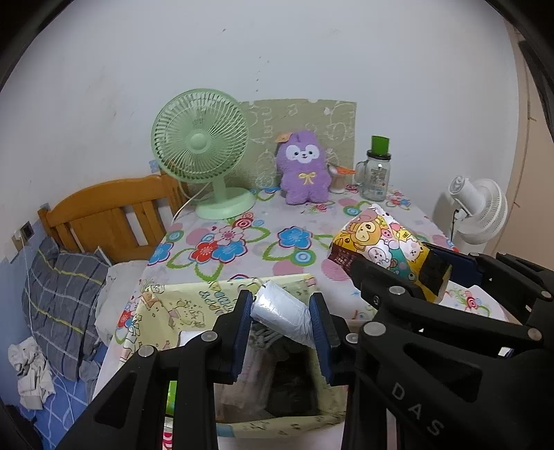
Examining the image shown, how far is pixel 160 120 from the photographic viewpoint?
0.340 meters

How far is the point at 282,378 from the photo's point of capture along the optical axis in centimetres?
18.3

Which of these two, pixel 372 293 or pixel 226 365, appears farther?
pixel 372 293

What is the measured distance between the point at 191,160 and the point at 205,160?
0.030m

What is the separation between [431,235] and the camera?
428 mm

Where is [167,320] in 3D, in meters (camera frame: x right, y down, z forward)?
(-0.141, 0.099, 0.229)

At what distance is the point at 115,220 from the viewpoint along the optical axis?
2.193 ft

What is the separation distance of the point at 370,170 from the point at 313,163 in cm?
16.5

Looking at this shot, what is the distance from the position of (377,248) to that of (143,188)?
2.446ft

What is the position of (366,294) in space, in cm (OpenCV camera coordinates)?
(4.5, 2.7, 10.1)

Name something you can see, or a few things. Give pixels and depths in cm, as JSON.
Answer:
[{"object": "green lid", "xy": [380, 145], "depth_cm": 48.8}, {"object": "green desk fan", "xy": [204, 152], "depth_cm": 39.5}, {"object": "open yellow cartoon-print storage box", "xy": [180, 308], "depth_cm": 23.2}, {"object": "white plastic roll", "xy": [282, 313], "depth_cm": 10.7}, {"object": "purple plush toy", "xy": [304, 166], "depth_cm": 54.0}, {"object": "wooden headboard", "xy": [104, 211], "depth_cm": 63.8}]

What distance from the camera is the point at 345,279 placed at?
34.7cm

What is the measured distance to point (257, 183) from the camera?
0.682 meters

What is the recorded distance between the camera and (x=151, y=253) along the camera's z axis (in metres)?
0.767

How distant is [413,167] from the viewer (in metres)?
0.661

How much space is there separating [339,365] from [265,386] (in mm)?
156

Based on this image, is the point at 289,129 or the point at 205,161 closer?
the point at 205,161

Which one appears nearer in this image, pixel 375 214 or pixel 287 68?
pixel 375 214
